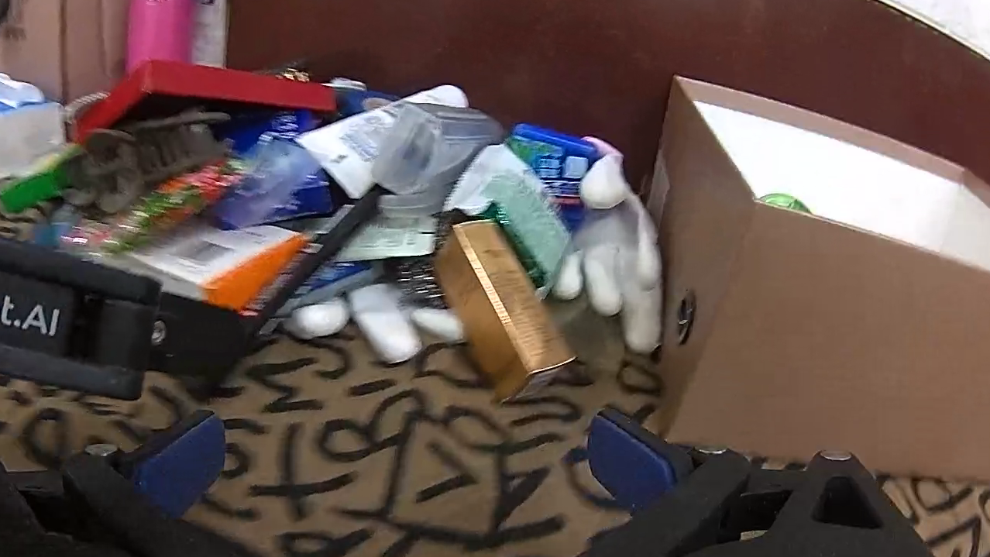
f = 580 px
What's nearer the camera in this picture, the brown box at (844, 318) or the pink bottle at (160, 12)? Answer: brown box
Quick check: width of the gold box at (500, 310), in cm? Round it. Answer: 4
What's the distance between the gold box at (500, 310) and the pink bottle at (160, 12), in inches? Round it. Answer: 17
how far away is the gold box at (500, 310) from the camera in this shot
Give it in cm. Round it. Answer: 25
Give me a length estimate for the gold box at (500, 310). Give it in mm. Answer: 82
